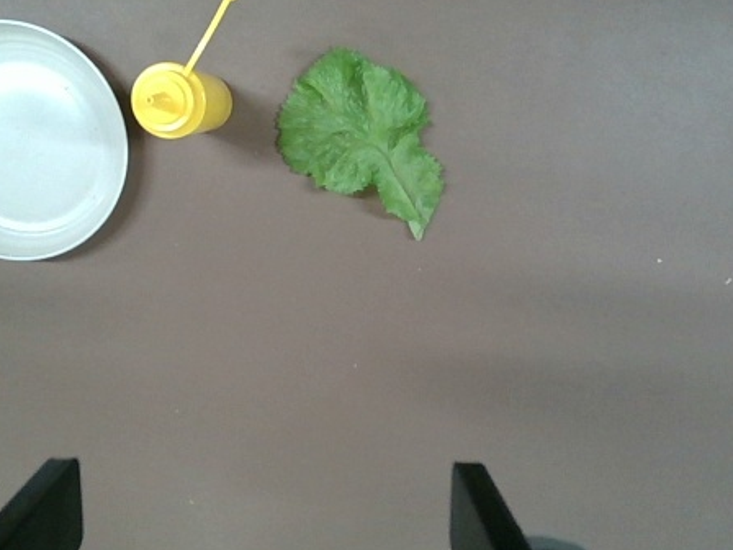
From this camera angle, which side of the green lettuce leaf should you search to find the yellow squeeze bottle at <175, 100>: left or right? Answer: Left
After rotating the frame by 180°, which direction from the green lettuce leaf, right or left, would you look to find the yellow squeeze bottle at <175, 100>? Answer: Right
